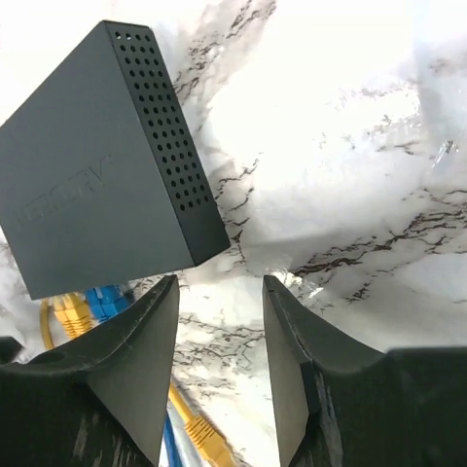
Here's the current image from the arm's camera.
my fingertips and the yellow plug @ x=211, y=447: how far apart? The yellow plug @ x=211, y=447 is 124mm away.
